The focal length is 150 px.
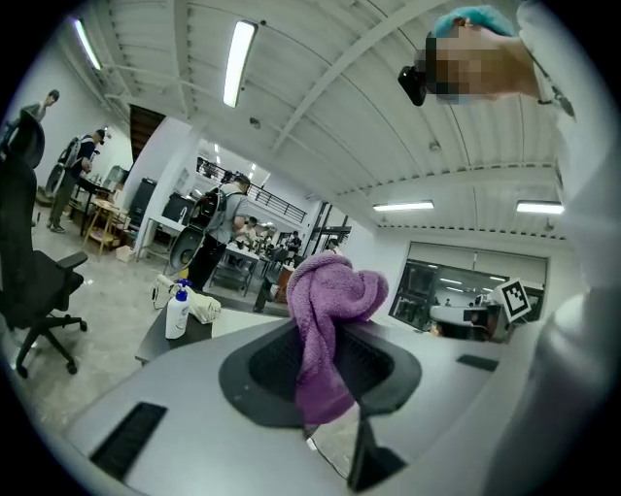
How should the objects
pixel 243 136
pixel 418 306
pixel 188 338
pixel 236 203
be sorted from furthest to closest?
1. pixel 418 306
2. pixel 243 136
3. pixel 236 203
4. pixel 188 338

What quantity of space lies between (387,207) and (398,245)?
185.7 centimetres

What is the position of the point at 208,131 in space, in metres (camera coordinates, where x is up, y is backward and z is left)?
(2.200, -1.996, 1.937)

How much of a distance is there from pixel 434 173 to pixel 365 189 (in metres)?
1.412

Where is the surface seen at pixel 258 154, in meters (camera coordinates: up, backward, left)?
(1.859, -2.542, 1.050)

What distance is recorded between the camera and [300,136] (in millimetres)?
2013

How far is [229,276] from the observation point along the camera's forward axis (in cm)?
265.7

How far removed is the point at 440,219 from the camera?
2.561m

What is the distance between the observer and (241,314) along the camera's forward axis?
0.597 metres

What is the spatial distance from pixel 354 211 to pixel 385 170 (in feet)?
5.992

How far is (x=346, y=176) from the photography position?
2669 mm

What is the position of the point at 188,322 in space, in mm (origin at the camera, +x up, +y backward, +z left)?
(-245, -367, 400)

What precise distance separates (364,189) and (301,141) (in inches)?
62.97

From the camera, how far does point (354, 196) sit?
3.263 metres

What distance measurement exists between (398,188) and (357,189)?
853 mm

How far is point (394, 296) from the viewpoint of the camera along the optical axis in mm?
3555

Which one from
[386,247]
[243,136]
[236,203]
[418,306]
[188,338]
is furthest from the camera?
[386,247]

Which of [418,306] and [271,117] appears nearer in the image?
[271,117]

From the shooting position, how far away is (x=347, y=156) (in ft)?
7.011

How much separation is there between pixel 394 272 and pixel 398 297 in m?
0.719

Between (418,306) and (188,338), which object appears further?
(418,306)

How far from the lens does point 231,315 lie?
54.4 centimetres

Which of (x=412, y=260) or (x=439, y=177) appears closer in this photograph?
(x=439, y=177)
